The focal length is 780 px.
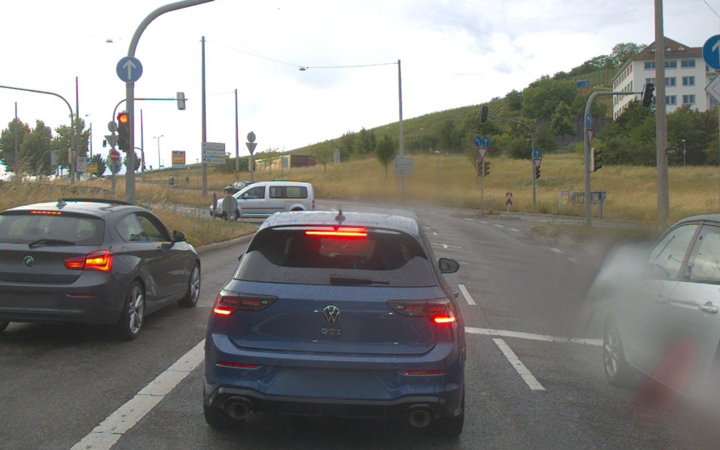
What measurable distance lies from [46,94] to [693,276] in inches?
1600

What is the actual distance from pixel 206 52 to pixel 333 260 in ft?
183

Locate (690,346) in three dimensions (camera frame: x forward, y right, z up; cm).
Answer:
(553, 232, -81)

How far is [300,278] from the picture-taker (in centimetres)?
476

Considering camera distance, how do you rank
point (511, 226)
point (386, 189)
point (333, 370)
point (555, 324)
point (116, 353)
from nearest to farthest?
point (333, 370)
point (116, 353)
point (555, 324)
point (511, 226)
point (386, 189)

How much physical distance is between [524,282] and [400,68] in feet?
177

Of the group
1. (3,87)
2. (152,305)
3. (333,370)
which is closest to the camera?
(333,370)

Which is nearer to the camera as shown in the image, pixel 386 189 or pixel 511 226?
pixel 511 226

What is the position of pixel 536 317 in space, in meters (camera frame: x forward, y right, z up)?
(11.26, 2.53, -1.27)

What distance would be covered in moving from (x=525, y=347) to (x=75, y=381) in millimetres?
4779

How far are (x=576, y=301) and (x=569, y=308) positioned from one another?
0.95 metres

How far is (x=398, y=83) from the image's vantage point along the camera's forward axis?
222 ft

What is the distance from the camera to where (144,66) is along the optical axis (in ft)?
57.7

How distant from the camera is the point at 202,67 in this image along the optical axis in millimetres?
57802

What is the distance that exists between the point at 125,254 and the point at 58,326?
146 cm

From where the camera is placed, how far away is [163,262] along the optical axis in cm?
940

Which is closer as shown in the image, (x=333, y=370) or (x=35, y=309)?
(x=333, y=370)

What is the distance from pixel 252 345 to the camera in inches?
186

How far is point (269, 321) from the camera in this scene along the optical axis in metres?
4.76

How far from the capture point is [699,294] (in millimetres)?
5449

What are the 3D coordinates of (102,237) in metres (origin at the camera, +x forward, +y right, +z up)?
(8.05, -2.68, -0.12)

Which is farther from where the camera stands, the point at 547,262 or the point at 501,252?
the point at 501,252

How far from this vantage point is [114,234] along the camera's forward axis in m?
8.15
